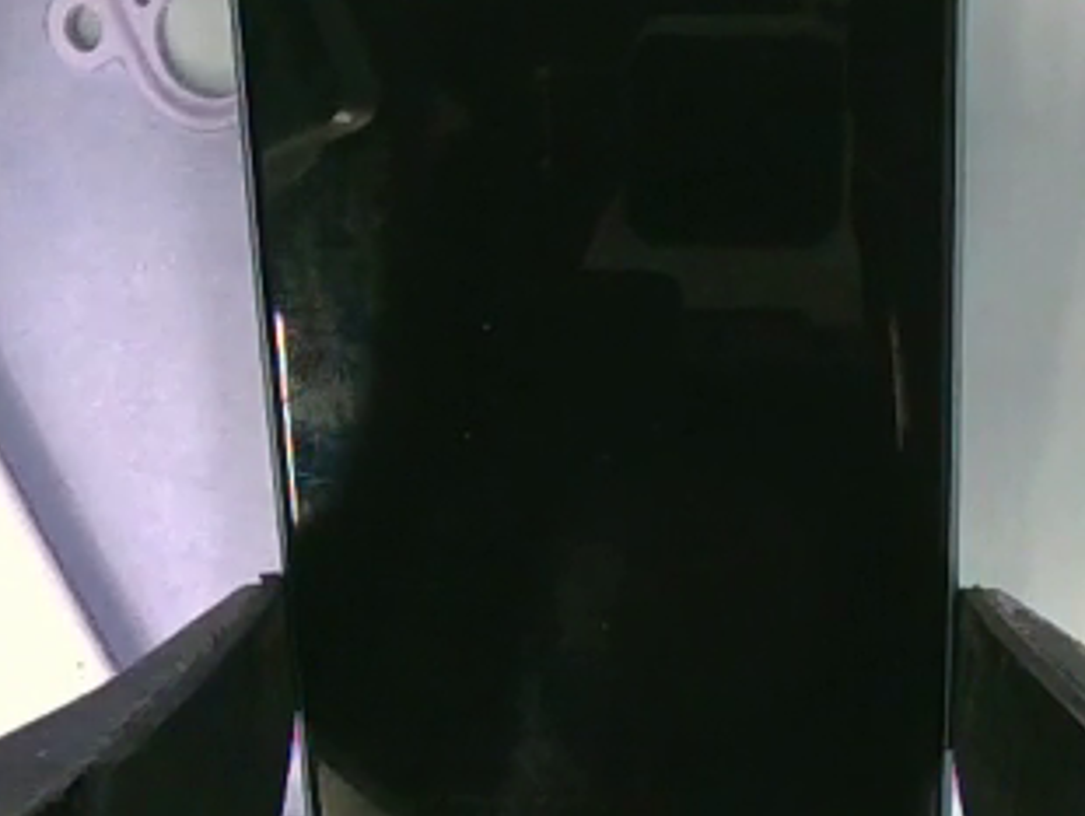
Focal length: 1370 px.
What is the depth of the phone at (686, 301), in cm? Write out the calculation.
Actual size ≈ 6.9 cm
Edges: (264, 301), (953, 301)
Size in the image = 953 - 264 = 689 px
Depth = focal length × actual size / size in the image = 1370 × 6.9 / 689 = 13.7 cm
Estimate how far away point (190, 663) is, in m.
0.12
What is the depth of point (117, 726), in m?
0.10
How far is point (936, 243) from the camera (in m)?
0.14
